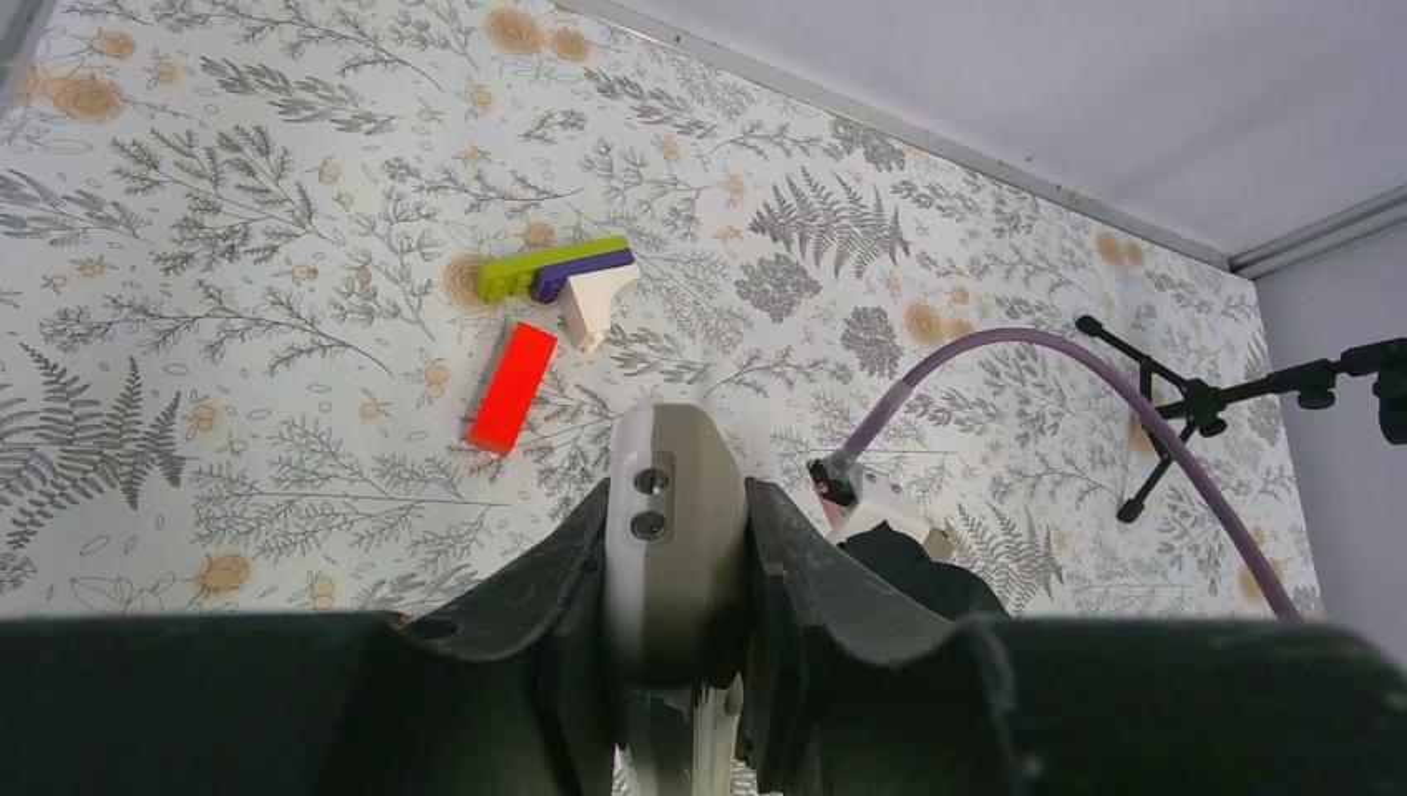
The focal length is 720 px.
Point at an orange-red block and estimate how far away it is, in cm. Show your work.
Position in the image: (530, 349)
Edges: (486, 450), (539, 328)
Size in pixels = sqrt((539 - 486)**2 + (450 - 328)**2) = 133 px
True size ~ 7.9 cm
Depth = focal length * true size / size in pixels = 720 * 7.9 / 133 = 42.8 cm
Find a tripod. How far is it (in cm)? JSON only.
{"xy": [1198, 413], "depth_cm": 62.0}
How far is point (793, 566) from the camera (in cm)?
9.5
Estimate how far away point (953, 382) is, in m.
0.592
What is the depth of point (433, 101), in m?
0.470
